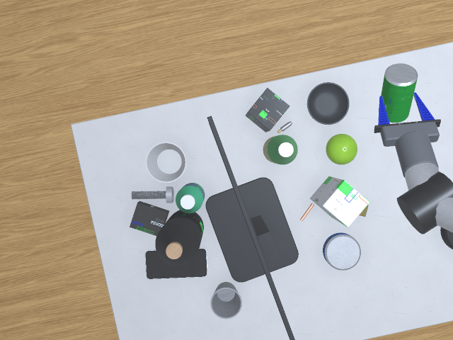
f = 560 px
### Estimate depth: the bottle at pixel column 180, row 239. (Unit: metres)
1.06 m.

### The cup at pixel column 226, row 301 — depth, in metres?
1.34 m.

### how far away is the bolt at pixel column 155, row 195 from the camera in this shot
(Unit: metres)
1.31 m.

